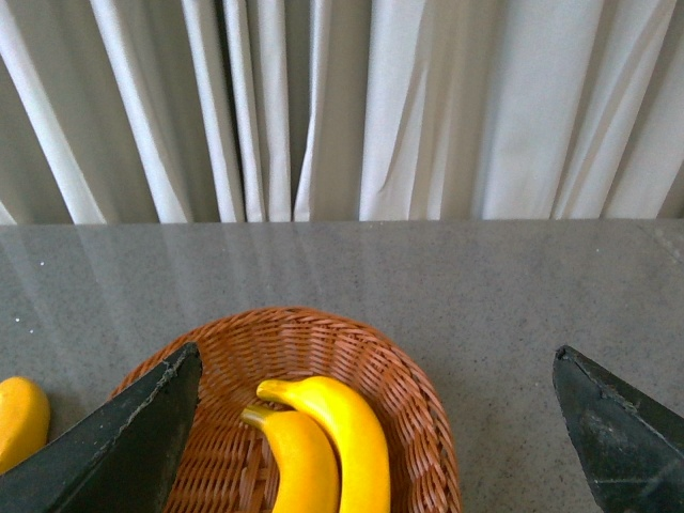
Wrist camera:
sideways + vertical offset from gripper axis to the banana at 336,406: left: 1.3 cm, down: 17.7 cm
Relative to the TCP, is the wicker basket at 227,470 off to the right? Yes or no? no
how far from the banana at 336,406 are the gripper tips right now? approximately 22.6 cm
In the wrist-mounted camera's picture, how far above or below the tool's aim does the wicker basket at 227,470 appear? down: 22.0 cm
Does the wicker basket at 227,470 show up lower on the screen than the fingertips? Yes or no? yes
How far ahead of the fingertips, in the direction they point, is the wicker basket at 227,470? approximately 11.6 cm
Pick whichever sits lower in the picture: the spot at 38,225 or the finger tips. the finger tips
